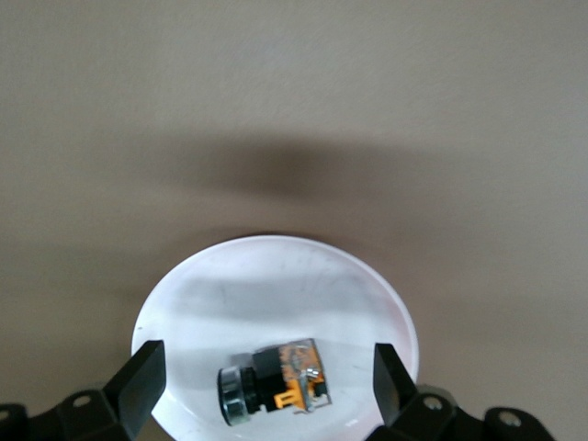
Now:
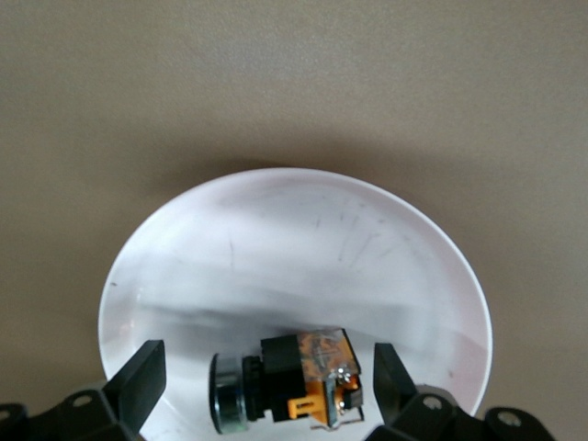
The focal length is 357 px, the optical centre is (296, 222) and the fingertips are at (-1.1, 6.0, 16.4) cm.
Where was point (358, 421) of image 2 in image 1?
[327, 404]
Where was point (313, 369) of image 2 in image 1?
[290, 372]
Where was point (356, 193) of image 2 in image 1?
[307, 245]
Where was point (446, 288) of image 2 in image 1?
[380, 302]
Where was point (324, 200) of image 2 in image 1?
[285, 250]
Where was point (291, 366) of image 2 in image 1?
[274, 371]
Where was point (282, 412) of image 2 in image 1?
[271, 405]
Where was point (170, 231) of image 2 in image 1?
[176, 285]
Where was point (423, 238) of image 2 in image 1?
[358, 269]
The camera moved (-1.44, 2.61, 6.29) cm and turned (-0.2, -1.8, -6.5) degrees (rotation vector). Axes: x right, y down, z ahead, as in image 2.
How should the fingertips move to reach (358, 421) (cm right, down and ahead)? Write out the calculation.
Match in image 1: (327, 404)
Lens distortion: small
With the camera's turn undone = (327, 404) rotated by (0.2, 1.8, 6.5) degrees = (317, 406)
Parallax in x = 317 - 358 = -41 px
Pixels from centre = 317 - 296 = 21 px
Depth = (focal length * move right - pixels from centre * move ahead) / parallax = (357 * (-1.44) - 21 * 6.29) / (-41) = (-514.08 - 132.09) / (-41) = -646.17 / (-41) = 15.8 cm
Right of the camera = (x - centre x) * depth / focal length = (358 - 296) * 15.8 / 357 = 2.7 cm
Down from the camera = (y - centre y) * depth / focal length = (421 - 222) * 15.8 / 357 = 8.8 cm
Offset = (right, down, depth) - fingertips = (2.7, 8.8, 15.8) - (-1.1, 6.0, 16.4) = (3.8, 2.8, -0.6) cm
Between the fingers? no
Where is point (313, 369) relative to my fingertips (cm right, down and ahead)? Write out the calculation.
Match in image 1: (290, 372)
Lens distortion: small
With the camera's turn undone = (290, 372) rotated by (0.2, 1.8, 6.5) degrees = (284, 369)
Parallax in x = 284 - 313 = -29 px
Pixels from centre = 284 - 296 = -12 px
Depth = (focal length * move right - pixels from centre * move ahead) / parallax = (357 * (-1.44) - (-12) * 6.29) / (-29) = (-514.08 - (-75.48)) / (-29) = -438.6 / (-29) = 15.1 cm
Right of the camera = (x - centre x) * depth / focal length = (313 - 296) * 15.1 / 357 = 0.7 cm
Down from the camera = (y - centre y) * depth / focal length = (369 - 222) * 15.1 / 357 = 6.2 cm
Offset = (right, down, depth) - fingertips = (0.7, 6.2, 15.1) - (-1.1, 6.0, 16.4) = (1.8, 0.2, -1.3) cm
Between the fingers? yes
